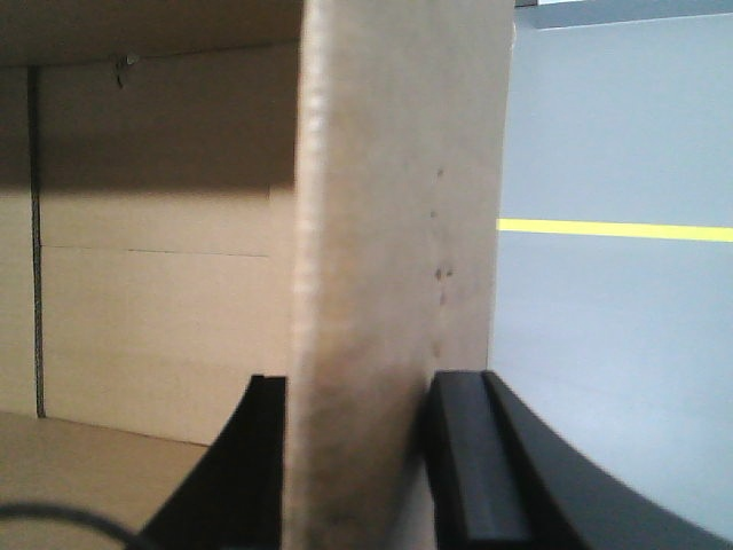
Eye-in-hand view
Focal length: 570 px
**Question:** For the log: distance between pixel (112, 63) and pixel (270, 371) in millimeters? Digits only.
**Answer:** 230

**Question:** In this image, is pixel (270, 371) over 200 mm away from the camera?
**Answer:** yes

**Question:** Please tell me the depth of pixel (38, 95) as seen from the camera. Give it in millimeters. Digits only.
**Answer:** 406

